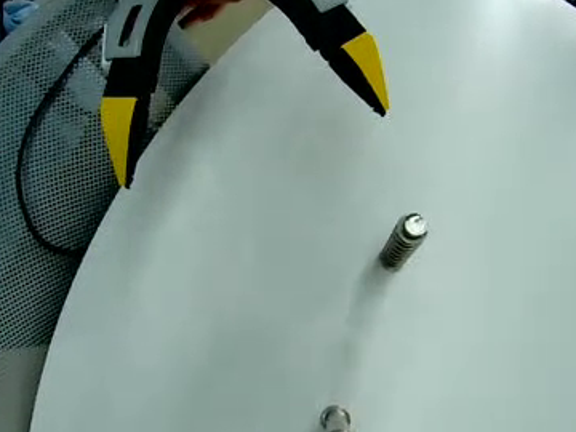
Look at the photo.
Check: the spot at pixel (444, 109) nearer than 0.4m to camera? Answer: yep
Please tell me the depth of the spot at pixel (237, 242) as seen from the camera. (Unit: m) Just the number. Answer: 0.219
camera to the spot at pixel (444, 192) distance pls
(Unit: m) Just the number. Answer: 0.220
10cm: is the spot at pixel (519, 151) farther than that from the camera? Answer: yep
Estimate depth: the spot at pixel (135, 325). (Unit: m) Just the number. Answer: 0.205
